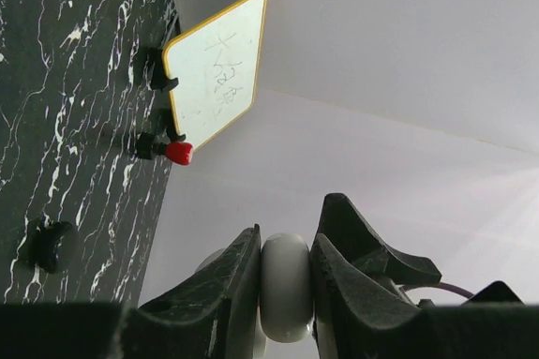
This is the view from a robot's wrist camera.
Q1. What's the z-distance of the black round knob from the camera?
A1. 0.332 m

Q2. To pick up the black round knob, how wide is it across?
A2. 0.037 m

